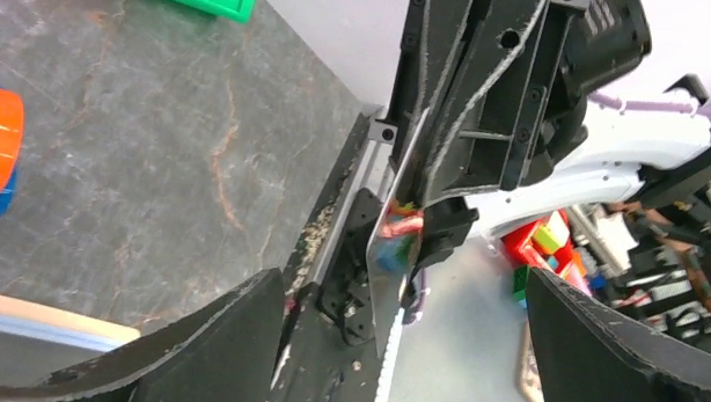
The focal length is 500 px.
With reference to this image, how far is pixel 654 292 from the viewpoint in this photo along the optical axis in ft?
11.718

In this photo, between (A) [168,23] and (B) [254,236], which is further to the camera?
(A) [168,23]

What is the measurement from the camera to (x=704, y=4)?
1.963 feet

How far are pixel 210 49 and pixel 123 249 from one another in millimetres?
266

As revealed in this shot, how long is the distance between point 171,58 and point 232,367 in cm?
47.0

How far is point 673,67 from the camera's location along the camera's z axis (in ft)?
2.154

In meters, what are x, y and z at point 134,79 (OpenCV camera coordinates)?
(-0.193, -0.107, 0.470)

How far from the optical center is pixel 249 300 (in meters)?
0.118

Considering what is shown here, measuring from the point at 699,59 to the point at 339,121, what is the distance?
19.74 inches

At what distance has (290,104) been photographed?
623 millimetres

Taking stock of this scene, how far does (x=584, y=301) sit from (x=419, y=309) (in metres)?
0.508

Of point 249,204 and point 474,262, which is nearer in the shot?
point 249,204

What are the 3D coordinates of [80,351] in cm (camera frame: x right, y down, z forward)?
(-16.9, 9.3, 32.6)

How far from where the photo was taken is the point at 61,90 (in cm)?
41.5

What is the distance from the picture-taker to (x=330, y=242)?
0.554 meters

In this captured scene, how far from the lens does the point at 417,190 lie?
16.2cm

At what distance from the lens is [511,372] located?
27.68 inches

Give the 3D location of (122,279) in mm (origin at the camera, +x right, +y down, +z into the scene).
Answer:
(-165, 57, 376)

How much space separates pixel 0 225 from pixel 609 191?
0.508 m

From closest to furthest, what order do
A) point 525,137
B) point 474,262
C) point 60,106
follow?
point 525,137 < point 60,106 < point 474,262

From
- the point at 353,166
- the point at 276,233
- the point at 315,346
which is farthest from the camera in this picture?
the point at 353,166

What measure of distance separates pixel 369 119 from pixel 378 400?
0.407 m

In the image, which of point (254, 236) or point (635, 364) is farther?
point (254, 236)
